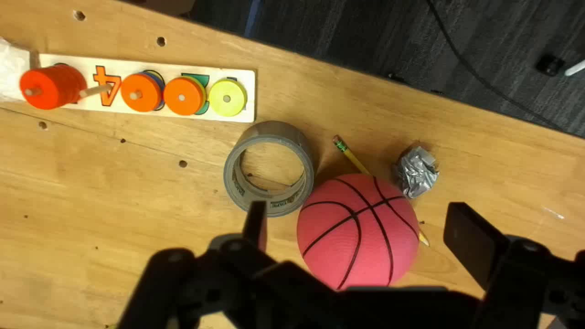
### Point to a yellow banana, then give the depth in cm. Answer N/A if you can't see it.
N/A

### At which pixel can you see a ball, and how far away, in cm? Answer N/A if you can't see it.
(358,232), 28.1 cm

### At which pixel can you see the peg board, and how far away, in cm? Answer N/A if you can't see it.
(160,87), 32.3 cm

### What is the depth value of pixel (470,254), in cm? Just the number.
13.8

